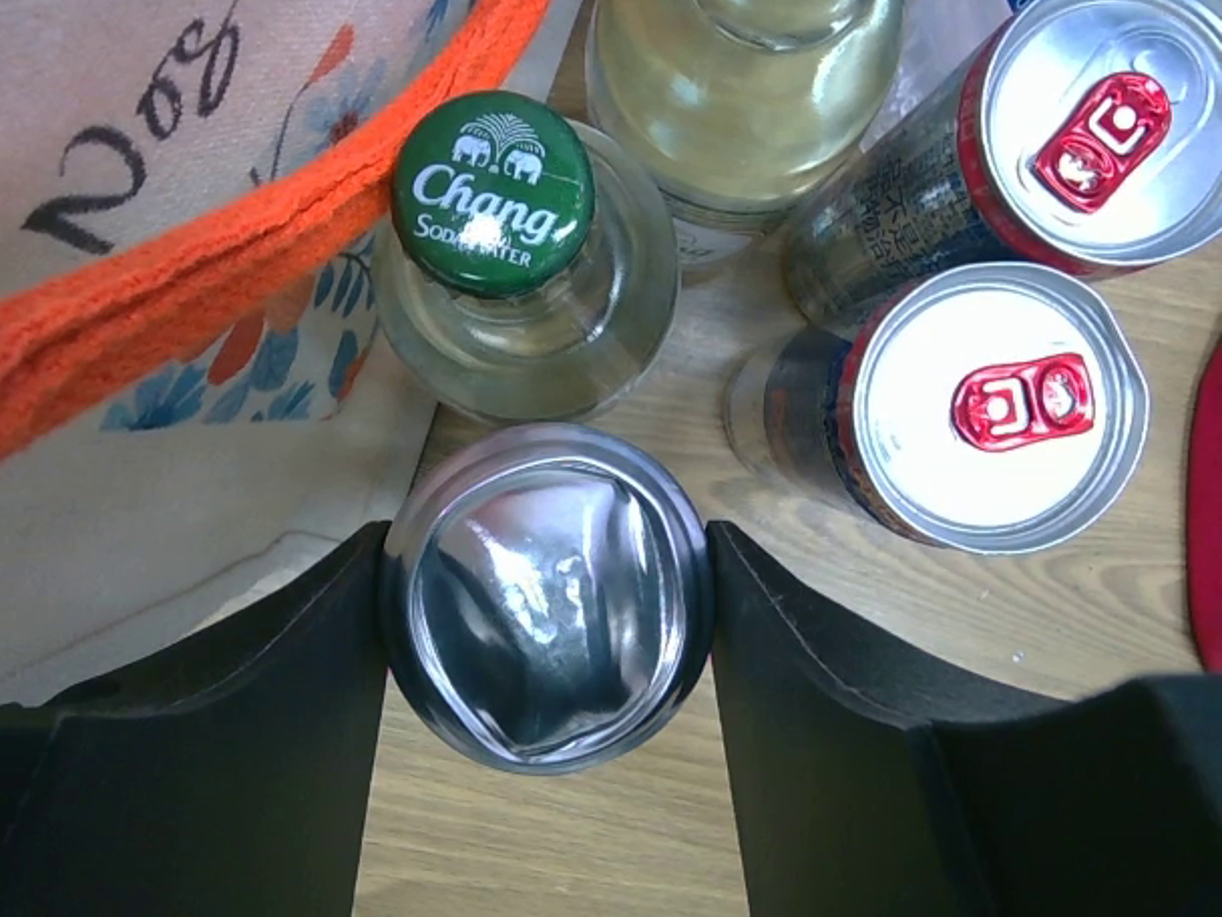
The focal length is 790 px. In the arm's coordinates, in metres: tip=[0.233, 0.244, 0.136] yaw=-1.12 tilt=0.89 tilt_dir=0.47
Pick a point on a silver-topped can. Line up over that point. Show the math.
Silver-topped can: pixel (545, 596)
Where the gripper would land: (552, 542)
Offset right in the image ≈ 0.001 m
Offset up in the image ≈ -0.005 m
Image right, in the arm's axes = (cos(yaw), sin(yaw)) = (cos(-1.12), sin(-1.12)) = (0.436, -0.900)
Image up, in the arm's axes = (-sin(yaw), cos(yaw)) = (0.900, 0.436)
Move = offset right × image right + offset up × image up = 0.001 × (0.436, -0.900) + (-0.005) × (0.900, 0.436) = (-0.004, -0.003) m
Target = tip + move = (0.233, 0.244) + (-0.004, -0.003) = (0.229, 0.241) m
Distance to move = √((-0.004)² + (-0.003)²) = 0.005 m
Already lined up (within 0.02 m)? 0.005 < 0.02, so yes
